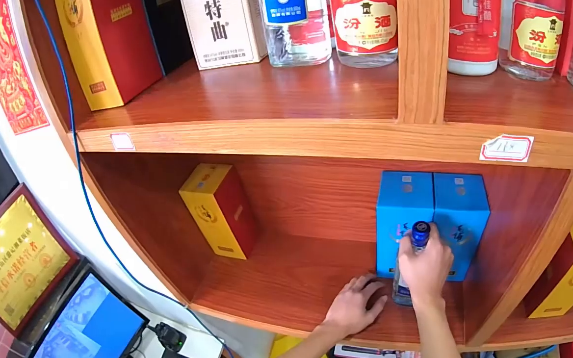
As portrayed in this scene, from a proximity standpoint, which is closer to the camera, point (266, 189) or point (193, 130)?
point (193, 130)

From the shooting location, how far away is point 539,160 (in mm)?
176

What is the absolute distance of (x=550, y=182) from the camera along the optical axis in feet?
0.695

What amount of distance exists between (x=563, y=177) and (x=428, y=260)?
0.266 m

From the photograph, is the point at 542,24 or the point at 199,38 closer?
the point at 542,24

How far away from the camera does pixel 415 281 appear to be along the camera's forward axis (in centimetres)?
42.0

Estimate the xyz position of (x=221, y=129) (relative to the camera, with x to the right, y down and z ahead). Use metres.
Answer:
(-0.059, -0.043, 0.267)

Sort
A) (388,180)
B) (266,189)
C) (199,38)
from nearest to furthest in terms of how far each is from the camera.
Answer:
1. (199,38)
2. (388,180)
3. (266,189)

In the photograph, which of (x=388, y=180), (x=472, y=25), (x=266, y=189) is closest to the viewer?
(x=472, y=25)

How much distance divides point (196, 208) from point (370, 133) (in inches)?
20.90

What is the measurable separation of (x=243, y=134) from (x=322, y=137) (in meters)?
0.070

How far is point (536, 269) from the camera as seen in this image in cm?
25.2

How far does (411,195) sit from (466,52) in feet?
1.005

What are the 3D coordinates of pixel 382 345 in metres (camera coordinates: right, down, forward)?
(0.183, 0.341, 0.527)

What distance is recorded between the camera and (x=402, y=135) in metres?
0.209

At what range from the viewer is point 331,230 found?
74.5 centimetres

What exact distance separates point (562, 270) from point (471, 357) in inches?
18.55

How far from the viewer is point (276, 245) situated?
780 millimetres

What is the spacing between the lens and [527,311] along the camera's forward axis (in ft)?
1.472

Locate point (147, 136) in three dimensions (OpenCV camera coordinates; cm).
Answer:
(-15.3, -4.4, 30.2)

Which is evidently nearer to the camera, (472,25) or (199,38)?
(472,25)

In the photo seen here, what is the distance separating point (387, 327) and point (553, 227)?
424 millimetres

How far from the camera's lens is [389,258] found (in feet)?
1.864
